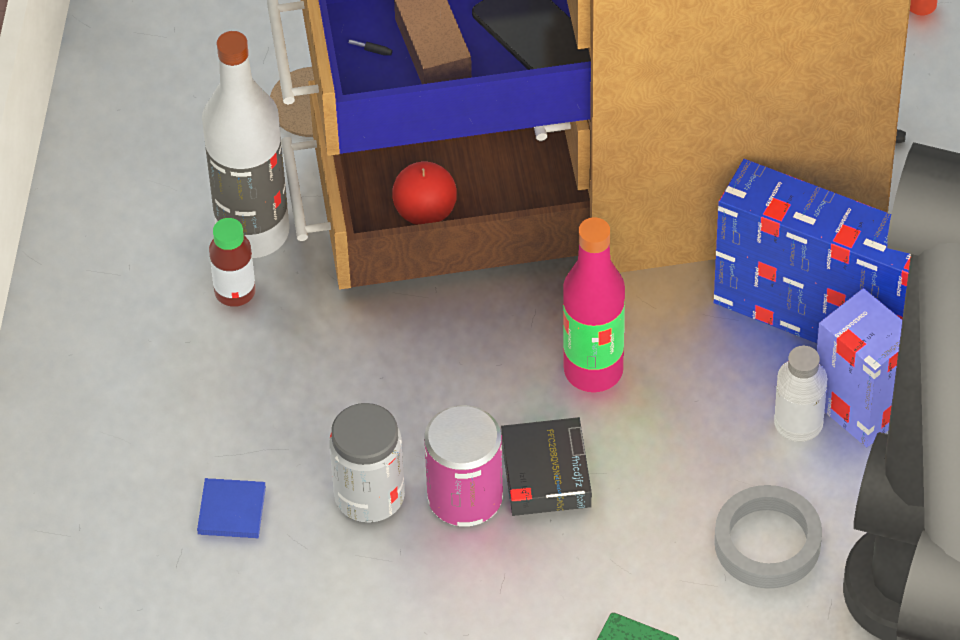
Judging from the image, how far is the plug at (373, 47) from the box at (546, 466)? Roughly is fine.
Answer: ~0.4 m.
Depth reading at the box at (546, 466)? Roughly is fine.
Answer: ~3.9 m.
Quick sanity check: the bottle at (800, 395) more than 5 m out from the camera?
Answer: No.
